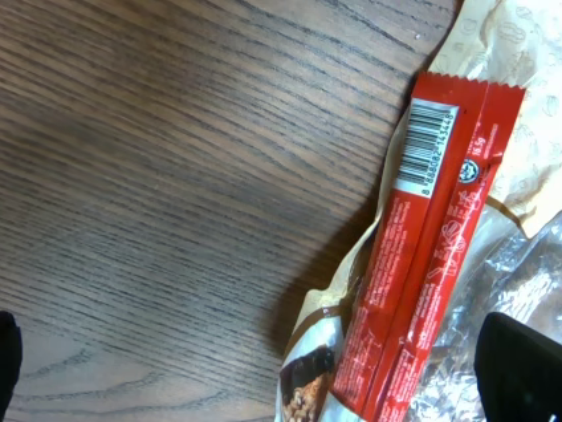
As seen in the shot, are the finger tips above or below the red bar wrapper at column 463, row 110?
below
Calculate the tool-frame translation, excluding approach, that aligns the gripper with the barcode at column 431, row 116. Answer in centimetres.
6.6cm right; 2.8cm up
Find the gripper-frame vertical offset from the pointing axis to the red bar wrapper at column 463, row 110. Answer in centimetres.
3.1cm up
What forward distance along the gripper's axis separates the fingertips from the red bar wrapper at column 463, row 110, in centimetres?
roughly 6.9cm
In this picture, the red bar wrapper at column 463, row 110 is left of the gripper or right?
right
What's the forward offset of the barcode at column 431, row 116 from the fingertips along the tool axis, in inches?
roughly 2.9in
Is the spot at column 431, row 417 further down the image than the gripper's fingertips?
yes
